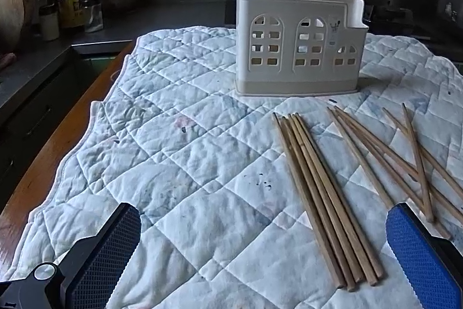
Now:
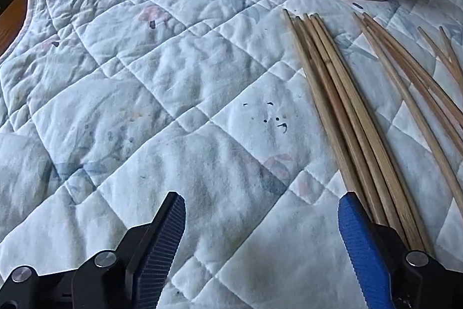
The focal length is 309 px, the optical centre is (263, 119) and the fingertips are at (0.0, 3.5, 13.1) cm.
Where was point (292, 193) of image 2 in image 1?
[274, 224]
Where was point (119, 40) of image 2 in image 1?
[162, 140]
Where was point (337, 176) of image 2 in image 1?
[304, 213]
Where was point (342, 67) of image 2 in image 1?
[311, 147]
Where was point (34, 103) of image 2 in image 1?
[107, 177]
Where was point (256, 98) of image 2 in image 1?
[252, 171]
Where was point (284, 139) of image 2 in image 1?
[269, 194]
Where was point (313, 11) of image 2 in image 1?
[295, 111]
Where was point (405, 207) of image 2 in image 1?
[351, 229]
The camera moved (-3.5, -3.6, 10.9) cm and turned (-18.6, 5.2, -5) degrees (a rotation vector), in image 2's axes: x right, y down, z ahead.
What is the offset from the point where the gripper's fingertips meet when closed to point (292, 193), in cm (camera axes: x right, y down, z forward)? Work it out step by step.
Same point in image 1: (274, 224)
Lens distortion: too large to triangulate
Estimated depth ≈ 16.1 cm
Right of the camera = (x - centre x) * depth / focal length = (292 - 263) * 16.1 / 309 = 1.5 cm
Down from the camera = (y - centre y) * depth / focal length = (193 - 119) * 16.1 / 309 = 3.9 cm
From the fingertips = (right, down, depth) - fingertips = (1.5, 3.9, 16.1) - (0.0, 3.5, 13.1) = (1.5, 0.4, 3.0) cm
Between the fingers? no
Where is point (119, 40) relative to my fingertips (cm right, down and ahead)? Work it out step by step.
Same point in image 1: (162, 140)
Lens distortion: too large to triangulate
Estimated depth ≈ 21.4 cm
Right of the camera ≈ -11.1 cm
Down from the camera ≈ -6.1 cm
From the fingertips = (right, down, depth) - fingertips = (-11.1, -6.1, 21.4) - (0.0, 3.5, 13.1) = (-11.1, -9.6, 8.3) cm
Between the fingers? no
